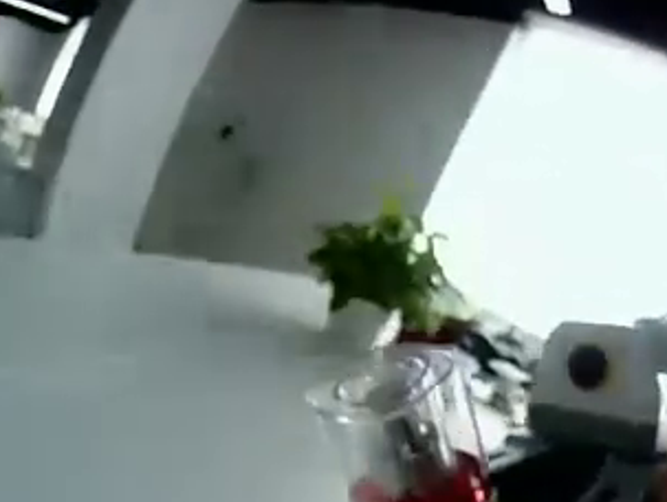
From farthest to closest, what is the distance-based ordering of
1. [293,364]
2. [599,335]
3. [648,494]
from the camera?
1. [293,364]
2. [599,335]
3. [648,494]

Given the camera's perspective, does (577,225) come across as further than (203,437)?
Yes

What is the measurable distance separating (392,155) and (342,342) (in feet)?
6.020

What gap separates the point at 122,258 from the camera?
111.6cm

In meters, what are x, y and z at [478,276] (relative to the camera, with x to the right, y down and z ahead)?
(0.775, 0.123, 2.418)

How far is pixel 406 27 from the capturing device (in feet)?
9.086

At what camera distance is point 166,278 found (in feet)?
3.632

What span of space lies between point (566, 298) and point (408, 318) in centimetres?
145.9

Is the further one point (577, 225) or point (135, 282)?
point (577, 225)

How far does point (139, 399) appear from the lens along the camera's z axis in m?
0.540

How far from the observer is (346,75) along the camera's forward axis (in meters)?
2.914

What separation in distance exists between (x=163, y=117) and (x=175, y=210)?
2.679 ft

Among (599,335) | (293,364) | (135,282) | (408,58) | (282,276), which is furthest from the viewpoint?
(408,58)

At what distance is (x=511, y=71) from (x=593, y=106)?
0.507 m

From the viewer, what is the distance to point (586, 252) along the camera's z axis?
212.0 cm

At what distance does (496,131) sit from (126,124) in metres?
2.122

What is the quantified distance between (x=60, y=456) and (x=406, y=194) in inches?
96.07

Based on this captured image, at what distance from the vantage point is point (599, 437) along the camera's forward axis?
0.185 meters

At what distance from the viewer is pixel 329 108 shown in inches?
115.75

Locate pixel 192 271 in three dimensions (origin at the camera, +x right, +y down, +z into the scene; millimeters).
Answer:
(-391, 47, 1259)

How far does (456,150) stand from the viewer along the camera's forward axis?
8.320 ft

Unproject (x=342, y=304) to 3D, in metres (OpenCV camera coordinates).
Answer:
(0.020, 0.120, 1.037)

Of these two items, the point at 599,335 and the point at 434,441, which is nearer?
the point at 434,441
